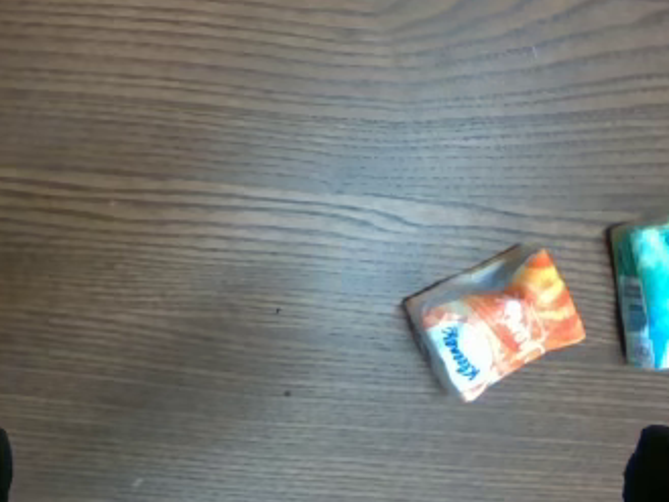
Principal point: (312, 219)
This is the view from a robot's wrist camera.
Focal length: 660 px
Query: Give the small orange packet's coordinates in the camera frame, in m, with axes x right, y up, z backward.
Result: (0.088, -0.046, -0.317)
